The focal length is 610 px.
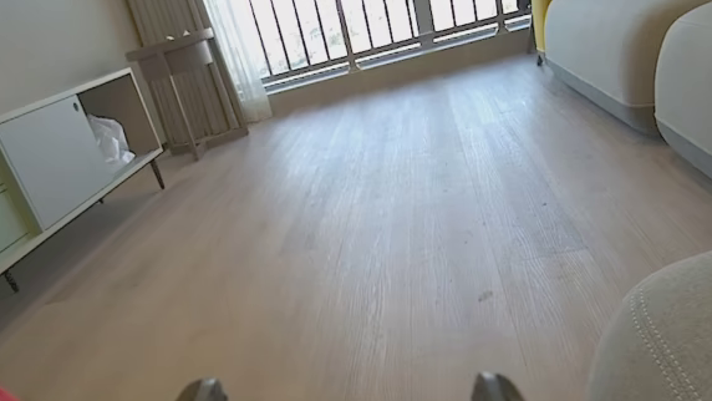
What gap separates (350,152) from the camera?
242.5cm

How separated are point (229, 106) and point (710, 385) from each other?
319.8cm

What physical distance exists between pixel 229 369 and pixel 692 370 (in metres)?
0.937

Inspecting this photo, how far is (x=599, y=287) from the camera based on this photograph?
43.18 inches

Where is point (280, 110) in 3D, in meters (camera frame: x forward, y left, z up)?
(3.711, 0.440, 0.512)

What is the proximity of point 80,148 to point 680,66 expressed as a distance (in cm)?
177.9

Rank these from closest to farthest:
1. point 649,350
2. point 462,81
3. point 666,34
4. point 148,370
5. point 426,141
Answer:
point 649,350 < point 148,370 < point 666,34 < point 426,141 < point 462,81

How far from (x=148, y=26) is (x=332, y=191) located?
6.260 feet

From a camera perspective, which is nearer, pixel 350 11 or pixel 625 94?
pixel 625 94

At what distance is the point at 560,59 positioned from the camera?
2414 millimetres

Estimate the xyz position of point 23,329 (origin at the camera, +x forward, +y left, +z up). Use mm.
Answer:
(1609, 901, -347)

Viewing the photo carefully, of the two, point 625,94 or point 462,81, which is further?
point 462,81

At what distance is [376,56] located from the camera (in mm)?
3725

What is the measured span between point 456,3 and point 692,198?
99.04 inches

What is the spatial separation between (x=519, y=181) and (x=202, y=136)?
2119mm

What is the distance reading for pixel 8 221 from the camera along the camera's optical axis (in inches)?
67.70

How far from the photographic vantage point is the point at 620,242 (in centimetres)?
122.9

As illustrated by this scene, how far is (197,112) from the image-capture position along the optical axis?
3.313 metres

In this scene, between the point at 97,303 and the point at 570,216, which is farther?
the point at 97,303

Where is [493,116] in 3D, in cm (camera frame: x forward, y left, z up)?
(236.1, -50.7, 30.0)

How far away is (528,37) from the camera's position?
11.351ft

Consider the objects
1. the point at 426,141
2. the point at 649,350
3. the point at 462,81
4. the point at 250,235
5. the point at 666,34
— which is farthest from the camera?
the point at 462,81

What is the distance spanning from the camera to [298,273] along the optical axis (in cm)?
148.1
